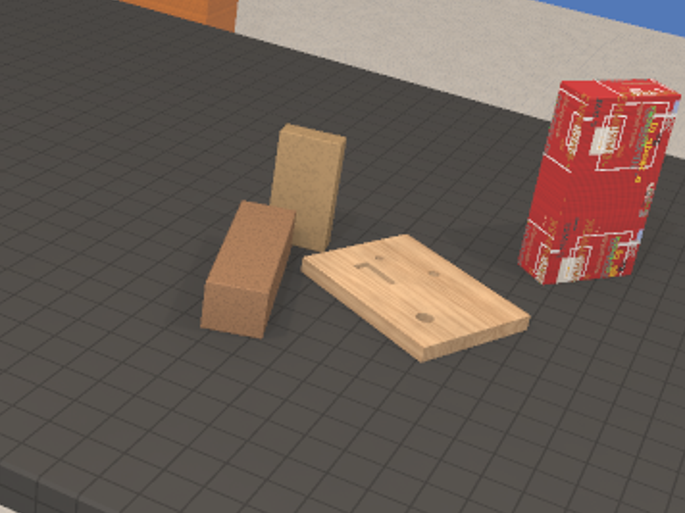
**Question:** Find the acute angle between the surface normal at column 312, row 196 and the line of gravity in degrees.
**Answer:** Approx. 90°

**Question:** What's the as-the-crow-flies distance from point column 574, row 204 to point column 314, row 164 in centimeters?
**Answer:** Approx. 19.4 cm

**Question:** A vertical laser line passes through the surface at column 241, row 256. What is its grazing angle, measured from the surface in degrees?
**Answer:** Approx. 90°

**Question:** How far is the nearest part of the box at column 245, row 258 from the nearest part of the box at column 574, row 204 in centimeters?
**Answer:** Approx. 18.0 cm

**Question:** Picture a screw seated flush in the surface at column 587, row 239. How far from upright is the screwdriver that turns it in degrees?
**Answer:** Approx. 90°

